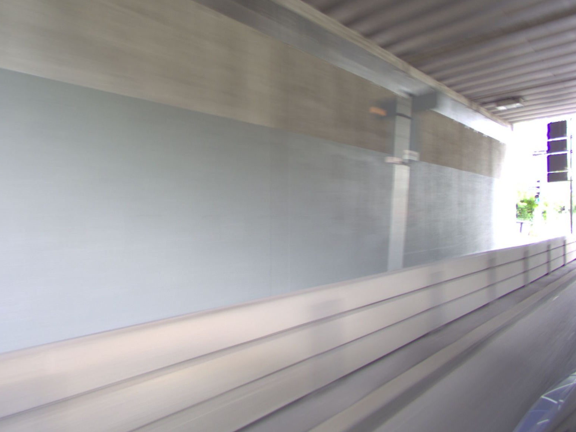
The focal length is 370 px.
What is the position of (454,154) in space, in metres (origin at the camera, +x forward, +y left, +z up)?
(11.14, -4.78, 1.72)

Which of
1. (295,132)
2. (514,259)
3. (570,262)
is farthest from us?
(570,262)

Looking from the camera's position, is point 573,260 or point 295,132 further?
point 573,260

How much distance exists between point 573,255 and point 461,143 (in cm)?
418

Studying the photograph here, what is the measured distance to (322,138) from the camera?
6643 mm

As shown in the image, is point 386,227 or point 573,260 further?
point 573,260

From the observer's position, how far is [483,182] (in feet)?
42.4

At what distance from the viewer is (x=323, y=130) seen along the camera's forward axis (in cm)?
670

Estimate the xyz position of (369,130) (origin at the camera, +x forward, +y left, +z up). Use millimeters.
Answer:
(7798, -1662, 1684)

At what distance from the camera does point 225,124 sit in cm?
508

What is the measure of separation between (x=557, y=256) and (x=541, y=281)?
78.7 inches

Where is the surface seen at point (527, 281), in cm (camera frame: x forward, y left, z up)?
(738, -446, -118)

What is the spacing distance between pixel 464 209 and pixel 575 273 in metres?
3.26

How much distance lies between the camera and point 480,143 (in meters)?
12.8

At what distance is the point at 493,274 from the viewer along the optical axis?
5.94 m

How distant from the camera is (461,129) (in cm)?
1148

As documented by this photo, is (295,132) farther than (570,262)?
No

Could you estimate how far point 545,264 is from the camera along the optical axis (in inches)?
338

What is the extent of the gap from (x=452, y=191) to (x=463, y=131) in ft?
6.25

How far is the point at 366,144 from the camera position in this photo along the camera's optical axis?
772 centimetres

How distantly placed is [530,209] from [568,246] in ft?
69.4

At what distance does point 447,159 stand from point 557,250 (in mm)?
3305

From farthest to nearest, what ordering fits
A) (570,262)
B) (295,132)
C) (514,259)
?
(570,262) > (514,259) > (295,132)
